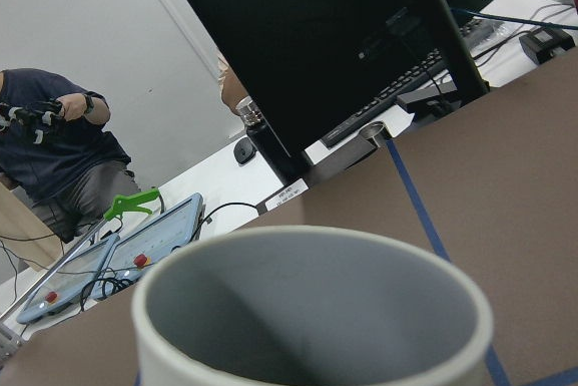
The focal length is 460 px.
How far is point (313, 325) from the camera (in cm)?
15.4
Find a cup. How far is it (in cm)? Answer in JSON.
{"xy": [294, 324], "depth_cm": 15.5}
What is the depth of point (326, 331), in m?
0.15
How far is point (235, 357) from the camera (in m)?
0.15
